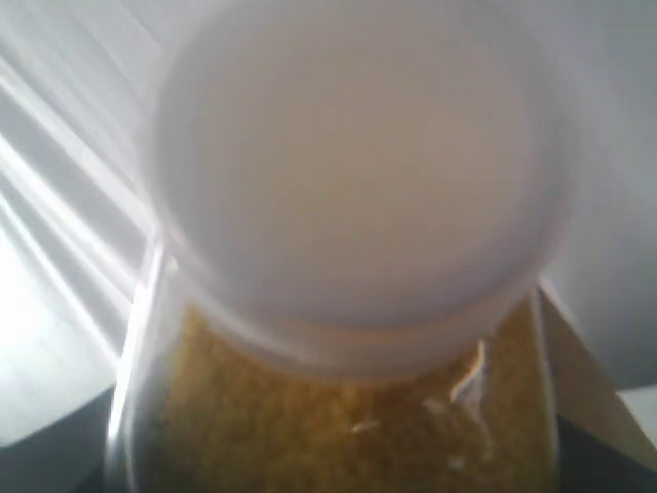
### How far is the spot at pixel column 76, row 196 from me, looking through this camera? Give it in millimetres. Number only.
915

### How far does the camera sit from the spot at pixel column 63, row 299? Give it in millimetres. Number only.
1097

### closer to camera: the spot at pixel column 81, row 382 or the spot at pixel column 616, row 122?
spot at pixel column 616, row 122

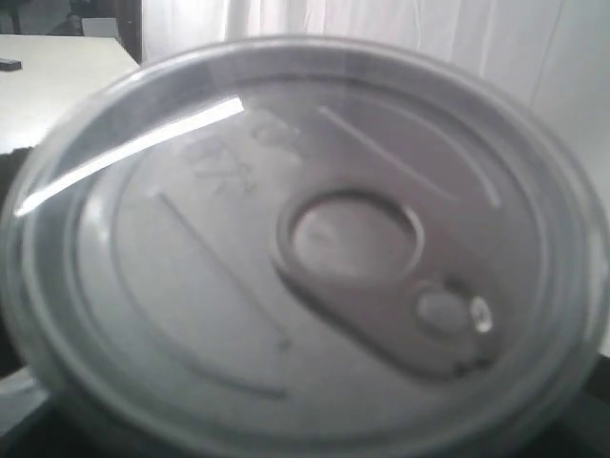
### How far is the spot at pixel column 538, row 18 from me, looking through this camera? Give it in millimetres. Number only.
400

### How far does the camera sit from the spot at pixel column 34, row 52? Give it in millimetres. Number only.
1814

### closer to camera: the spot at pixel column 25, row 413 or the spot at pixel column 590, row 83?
spot at pixel column 25, row 413

